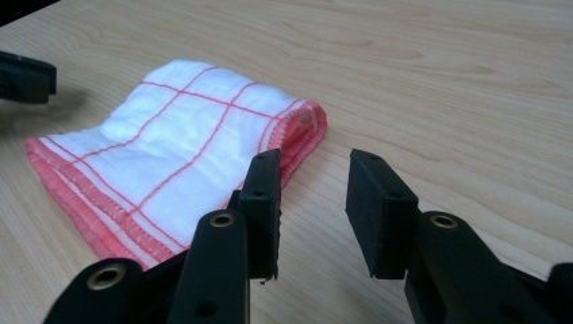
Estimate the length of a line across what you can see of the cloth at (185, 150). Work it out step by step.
Actual size ≈ 13.3 cm
Opposite edges: (69, 214), (288, 94)
Size in pixels = √((288 - 69)² + (214 - 94)²) = 250 px
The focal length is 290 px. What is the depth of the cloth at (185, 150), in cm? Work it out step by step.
Depth = focal length × actual size / size in pixels = 290 × 13.3 / 250 = 15.4 cm
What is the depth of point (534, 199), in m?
0.141
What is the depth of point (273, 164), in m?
0.092
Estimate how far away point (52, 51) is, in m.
0.335
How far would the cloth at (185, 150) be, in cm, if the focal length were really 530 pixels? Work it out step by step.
Depth = focal length × actual size / size in pixels = 530 × 13.3 / 250 = 28.2 cm
